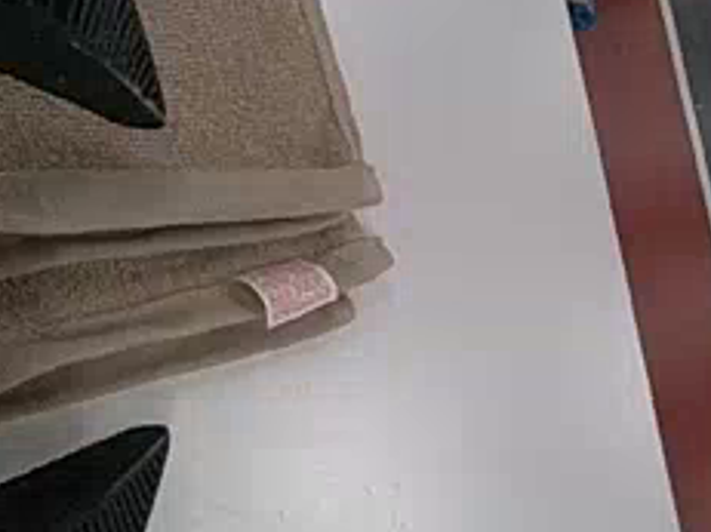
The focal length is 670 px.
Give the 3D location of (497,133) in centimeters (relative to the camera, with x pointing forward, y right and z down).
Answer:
(34.7, 7.5, -7.0)

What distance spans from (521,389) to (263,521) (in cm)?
15.0

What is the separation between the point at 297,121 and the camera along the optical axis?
0.889 ft

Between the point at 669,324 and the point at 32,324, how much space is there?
93.64 inches

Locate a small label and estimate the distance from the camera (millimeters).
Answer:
(293,293), 236 millimeters

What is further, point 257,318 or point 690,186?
point 690,186

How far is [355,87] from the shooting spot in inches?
11.40

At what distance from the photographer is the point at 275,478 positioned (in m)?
0.236

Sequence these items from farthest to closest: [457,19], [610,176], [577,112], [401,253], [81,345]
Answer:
[610,176] → [577,112] → [457,19] → [401,253] → [81,345]

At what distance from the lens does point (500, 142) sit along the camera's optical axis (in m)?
0.347

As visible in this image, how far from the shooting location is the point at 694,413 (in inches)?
87.96

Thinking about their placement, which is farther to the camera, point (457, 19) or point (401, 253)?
point (457, 19)

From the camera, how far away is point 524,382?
0.328m

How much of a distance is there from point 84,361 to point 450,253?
0.168 metres

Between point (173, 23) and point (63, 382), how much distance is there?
0.131m

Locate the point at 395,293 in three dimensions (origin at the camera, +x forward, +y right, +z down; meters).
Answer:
(0.285, 0.018, 0.012)

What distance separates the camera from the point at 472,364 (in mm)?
306

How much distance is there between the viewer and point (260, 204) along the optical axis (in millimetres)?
239
